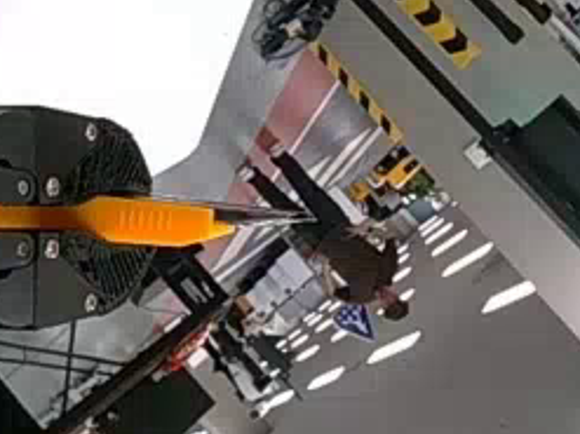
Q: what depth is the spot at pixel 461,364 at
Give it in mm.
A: Depth: 4835 millimetres.
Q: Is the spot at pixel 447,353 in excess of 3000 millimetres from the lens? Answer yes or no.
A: Yes
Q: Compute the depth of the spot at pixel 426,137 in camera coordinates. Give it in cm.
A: The camera is 280.1 centimetres from the spot at pixel 426,137.
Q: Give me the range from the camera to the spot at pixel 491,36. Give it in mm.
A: It's 2536 millimetres away.
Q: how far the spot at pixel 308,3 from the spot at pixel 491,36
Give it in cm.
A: I'd say 94.4 centimetres.
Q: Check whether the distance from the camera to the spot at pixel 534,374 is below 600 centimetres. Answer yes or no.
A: Yes
